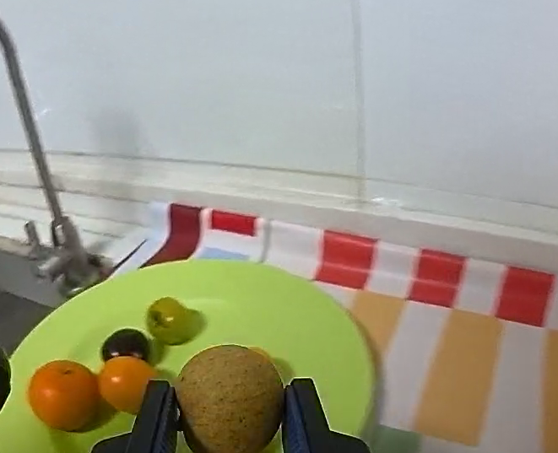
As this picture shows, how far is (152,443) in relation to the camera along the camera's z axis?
0.302 feet

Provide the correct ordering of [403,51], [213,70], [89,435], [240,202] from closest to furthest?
[89,435] < [403,51] < [213,70] < [240,202]

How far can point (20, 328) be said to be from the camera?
381 millimetres

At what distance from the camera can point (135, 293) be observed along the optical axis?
354 millimetres

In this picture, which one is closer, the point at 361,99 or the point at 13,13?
the point at 361,99

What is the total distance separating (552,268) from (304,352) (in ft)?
0.61

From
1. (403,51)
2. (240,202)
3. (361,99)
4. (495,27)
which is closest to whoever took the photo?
(495,27)

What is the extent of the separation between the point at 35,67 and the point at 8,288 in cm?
21.4

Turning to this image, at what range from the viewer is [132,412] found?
26.2cm

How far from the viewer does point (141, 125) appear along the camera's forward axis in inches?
17.09

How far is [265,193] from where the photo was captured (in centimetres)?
40.8

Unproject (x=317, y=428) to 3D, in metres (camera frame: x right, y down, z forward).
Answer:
(0.008, 0.040, 0.099)

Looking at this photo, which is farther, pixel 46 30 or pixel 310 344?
pixel 46 30

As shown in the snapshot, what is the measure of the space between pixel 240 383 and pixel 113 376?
0.17 m

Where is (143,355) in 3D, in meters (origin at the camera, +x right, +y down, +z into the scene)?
(-0.080, 0.076, 0.294)

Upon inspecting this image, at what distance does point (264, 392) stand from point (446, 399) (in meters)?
0.20

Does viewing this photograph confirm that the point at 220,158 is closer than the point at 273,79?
No

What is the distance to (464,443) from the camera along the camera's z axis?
247 mm

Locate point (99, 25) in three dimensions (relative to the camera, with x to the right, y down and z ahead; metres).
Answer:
(-0.147, -0.171, 0.395)

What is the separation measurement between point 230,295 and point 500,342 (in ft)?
0.60

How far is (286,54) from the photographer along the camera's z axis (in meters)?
0.35

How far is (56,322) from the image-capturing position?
32.5 cm

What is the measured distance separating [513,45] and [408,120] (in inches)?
3.55
